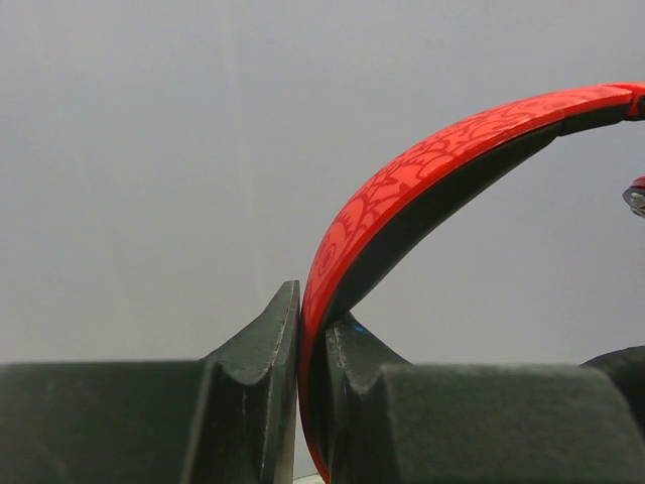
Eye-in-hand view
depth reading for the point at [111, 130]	468 millimeters.
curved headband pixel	[423, 166]
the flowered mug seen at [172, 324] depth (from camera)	Not in this picture.
